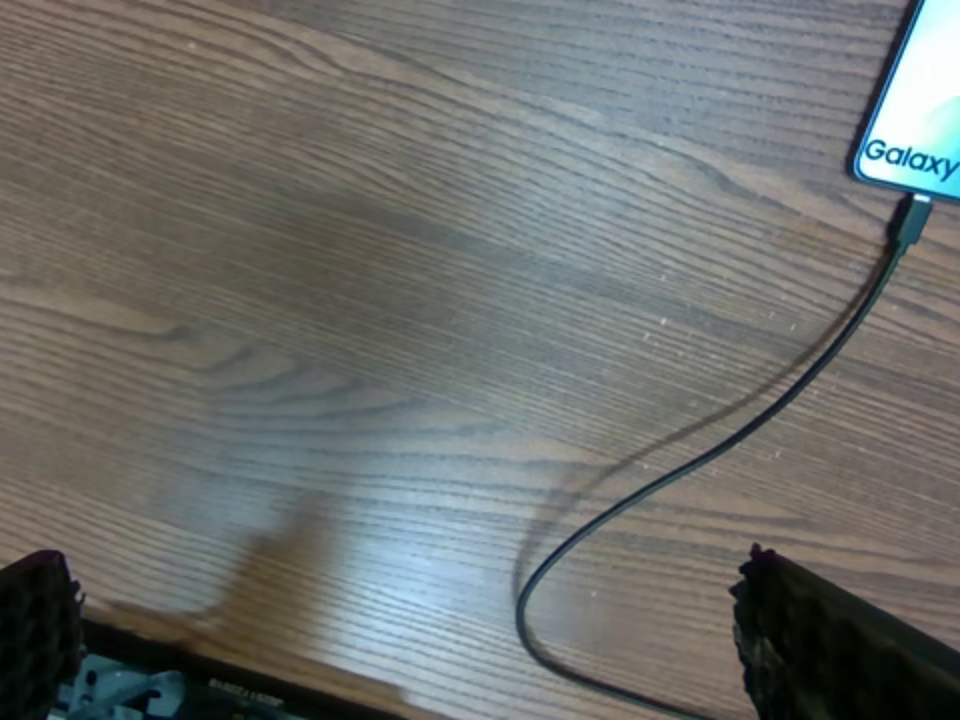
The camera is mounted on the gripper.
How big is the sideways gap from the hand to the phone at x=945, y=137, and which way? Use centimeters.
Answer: Right 25.5 centimetres
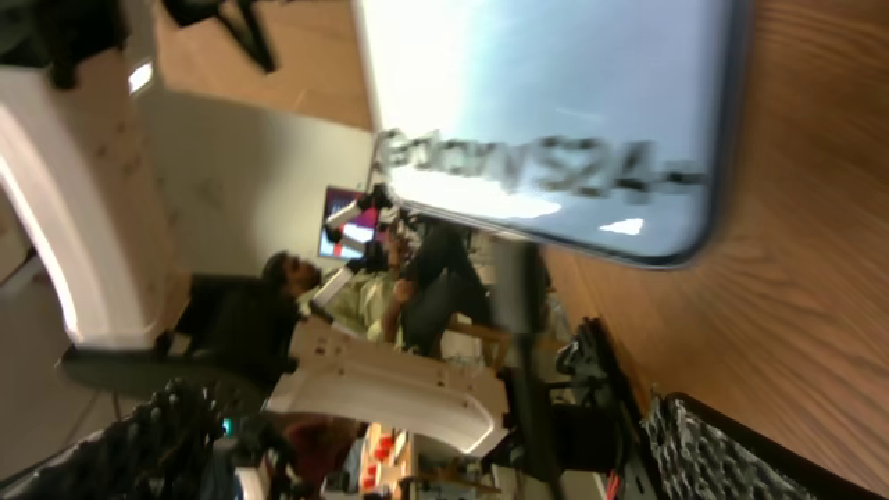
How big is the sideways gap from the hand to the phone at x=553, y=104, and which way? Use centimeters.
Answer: Right 1.7 centimetres
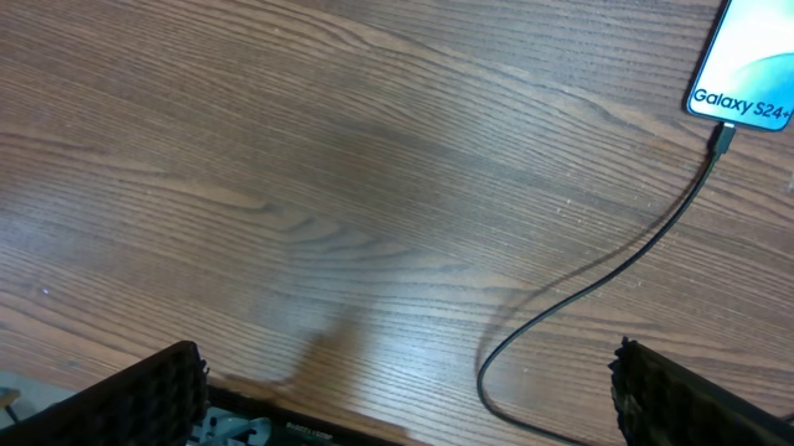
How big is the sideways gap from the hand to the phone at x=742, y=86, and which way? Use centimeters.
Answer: Right 25.5 centimetres
